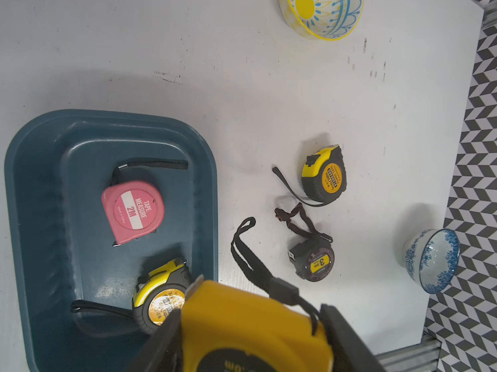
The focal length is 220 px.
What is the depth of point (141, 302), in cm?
25.1
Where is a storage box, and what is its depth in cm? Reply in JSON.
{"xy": [18, 194], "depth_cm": 18.1}
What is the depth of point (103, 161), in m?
0.25
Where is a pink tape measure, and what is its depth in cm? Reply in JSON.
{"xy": [132, 211], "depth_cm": 25.4}
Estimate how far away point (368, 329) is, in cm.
46.9
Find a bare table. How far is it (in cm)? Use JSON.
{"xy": [249, 77], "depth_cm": 31.3}
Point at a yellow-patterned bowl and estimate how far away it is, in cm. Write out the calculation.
Pixel: (324, 4)
Edge pixels: (280, 7), (362, 7)
Apparent size = 362 - 280 = 82 px
Real size ≈ 11.4 cm
Distance from the camera = focal length · real size / apparent size = 220 · 11.4 / 82 = 30.6 cm
